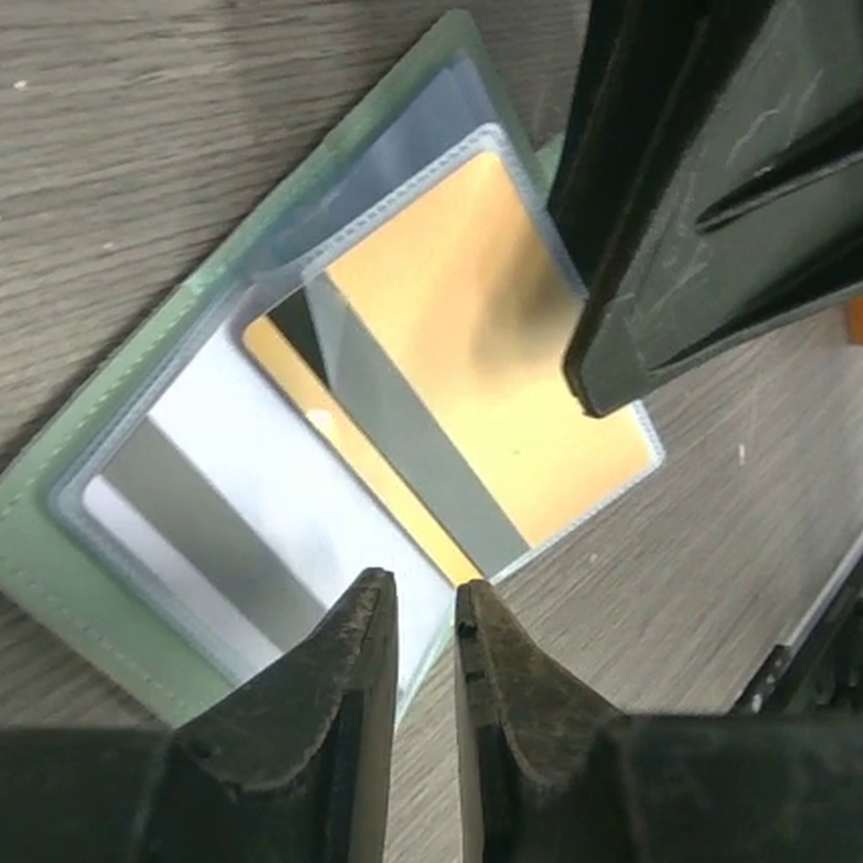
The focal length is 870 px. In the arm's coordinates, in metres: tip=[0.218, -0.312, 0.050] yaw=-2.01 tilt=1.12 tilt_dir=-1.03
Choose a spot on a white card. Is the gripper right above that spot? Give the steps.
White card: at (228, 483)
Going straight down, the gripper lands at: (317, 578)
Offset right in the image: about -0.021 m
Offset up in the image: about 0.019 m
Image right, in the arm's axes = (cos(yaw), sin(yaw)) = (cos(-2.01), sin(-2.01)) = (-0.425, -0.905)
Image up, in the arm's axes = (-sin(yaw), cos(yaw)) = (0.905, -0.425)
Move = offset right * image right + offset up * image up = -0.021 * (-0.425, -0.905) + 0.019 * (0.905, -0.425) = (0.026, 0.011) m
Target = tip + move = (0.218, -0.312) + (0.026, 0.011) = (0.244, -0.301) m
Length of the move = sqrt(0.026^2 + 0.011^2) = 0.028 m
Lined up (within 0.02 m)? 0.028 >= 0.02, so no
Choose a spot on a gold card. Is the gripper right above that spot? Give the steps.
Gold card: at (489, 340)
Going straight down, the gripper lands at: (317, 578)
Offset right in the image: about 0.019 m
Offset up in the image: about 0.046 m
Image right, in the arm's axes = (cos(yaw), sin(yaw)) = (cos(-2.01), sin(-2.01)) = (-0.425, -0.905)
Image up, in the arm's axes = (-sin(yaw), cos(yaw)) = (0.905, -0.425)
Move = offset right * image right + offset up * image up = 0.019 * (-0.425, -0.905) + 0.046 * (0.905, -0.425) = (0.034, -0.037) m
Target = tip + move = (0.218, -0.312) + (0.034, -0.037) = (0.252, -0.349) m
Length of the move = sqrt(0.034^2 + (-0.037)^2) = 0.050 m
Lined up (within 0.02 m)? 0.050 >= 0.02, so no
